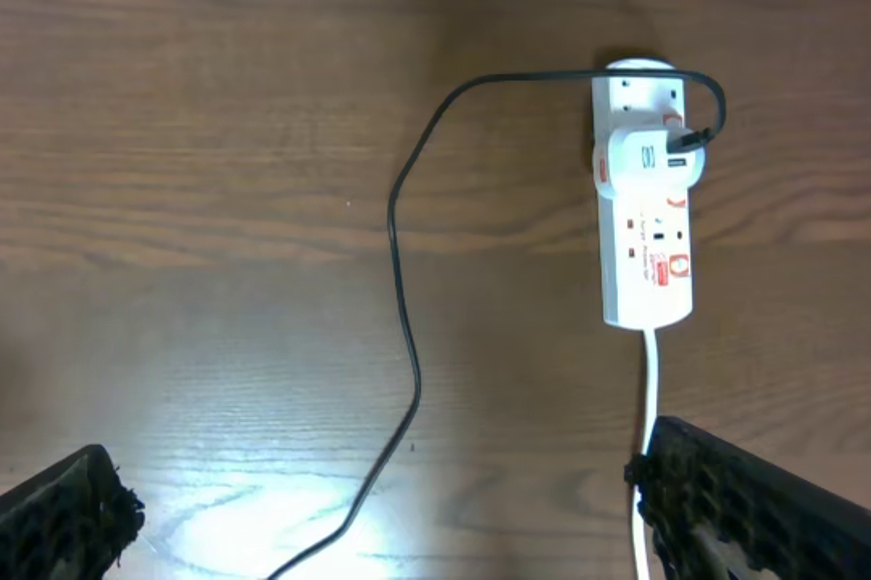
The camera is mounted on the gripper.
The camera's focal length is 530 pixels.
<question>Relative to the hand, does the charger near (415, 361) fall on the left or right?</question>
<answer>right</answer>
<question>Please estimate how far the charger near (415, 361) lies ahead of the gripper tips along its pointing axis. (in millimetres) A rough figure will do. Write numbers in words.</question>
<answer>two hundred eighty-four millimetres</answer>
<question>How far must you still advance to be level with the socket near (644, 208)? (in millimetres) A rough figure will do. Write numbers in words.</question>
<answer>three hundred seventeen millimetres</answer>
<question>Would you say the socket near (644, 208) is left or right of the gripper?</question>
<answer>right</answer>
